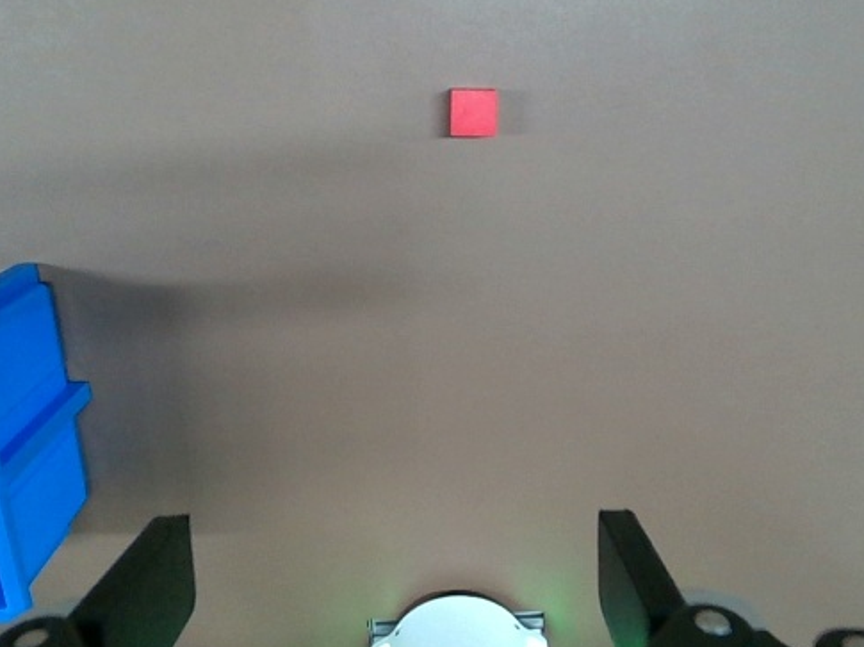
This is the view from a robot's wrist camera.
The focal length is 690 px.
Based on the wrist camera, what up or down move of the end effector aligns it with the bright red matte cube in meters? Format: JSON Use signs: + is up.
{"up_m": 0.145}
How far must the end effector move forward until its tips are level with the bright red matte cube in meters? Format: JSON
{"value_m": 0.386}
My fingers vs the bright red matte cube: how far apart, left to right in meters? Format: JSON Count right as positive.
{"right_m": 0.036}
